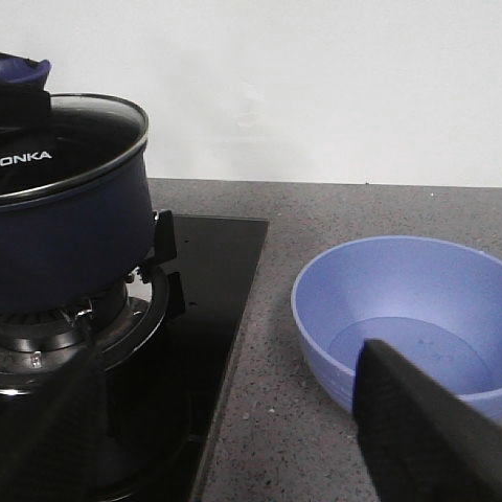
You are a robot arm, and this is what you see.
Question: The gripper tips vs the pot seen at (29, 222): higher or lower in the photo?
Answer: The gripper tips are lower in the photo.

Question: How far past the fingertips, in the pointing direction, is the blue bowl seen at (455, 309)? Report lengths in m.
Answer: It's 0.223 m.

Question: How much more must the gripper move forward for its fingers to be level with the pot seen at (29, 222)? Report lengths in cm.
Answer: Estimated 18.3 cm.

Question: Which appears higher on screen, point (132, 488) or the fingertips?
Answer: The fingertips are higher in the camera image.

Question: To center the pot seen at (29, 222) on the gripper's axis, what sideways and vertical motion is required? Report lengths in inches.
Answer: Aligning the claw with the pot seen at (29, 222) in gripper coordinates takes 4.6 in left and 0.9 in down.

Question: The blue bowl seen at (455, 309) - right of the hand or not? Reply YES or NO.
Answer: YES

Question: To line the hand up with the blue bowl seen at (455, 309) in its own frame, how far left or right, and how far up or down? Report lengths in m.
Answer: The gripper should go 0.158 m right and 0.103 m down.

